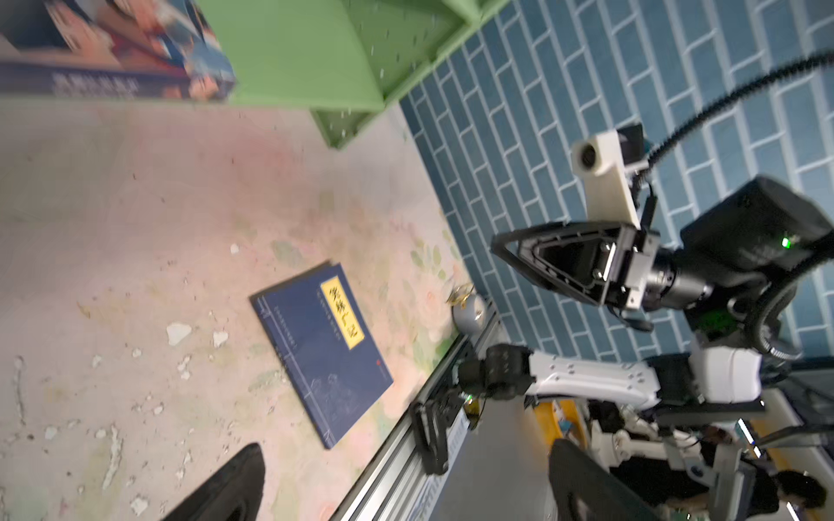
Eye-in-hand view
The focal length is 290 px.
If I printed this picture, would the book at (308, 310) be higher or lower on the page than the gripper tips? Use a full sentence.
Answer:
The book at (308, 310) is higher in the picture.
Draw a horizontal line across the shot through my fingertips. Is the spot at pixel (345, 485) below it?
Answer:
Yes.
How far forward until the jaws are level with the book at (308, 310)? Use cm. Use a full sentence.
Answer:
Looking down the gripper's axis, the fingertips are behind the book at (308, 310) by 25.4cm.
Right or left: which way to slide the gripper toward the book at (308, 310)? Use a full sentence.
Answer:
Horizontally, the book at (308, 310) is offset from the gripper to the left.
